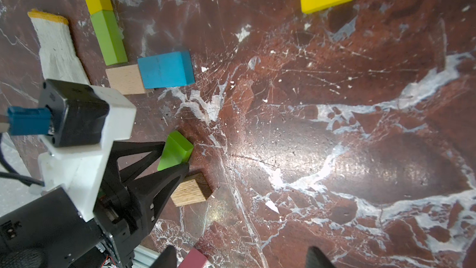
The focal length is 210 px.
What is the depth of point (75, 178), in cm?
16.1
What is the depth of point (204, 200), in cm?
24.7
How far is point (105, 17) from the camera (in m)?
0.219
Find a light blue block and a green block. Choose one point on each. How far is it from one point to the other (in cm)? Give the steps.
Light blue block: pixel (165, 70), depth ≈ 20.4 cm
Green block: pixel (103, 21), depth ≈ 22.0 cm
Offset in the image plane ≈ 9.0 cm
Depth offset = 22.0 - 20.4 = 1.6 cm
Straight-line distance = √(offset in the image plane² + depth offset²) = √(9.0² + 1.6²) = 9.1 cm
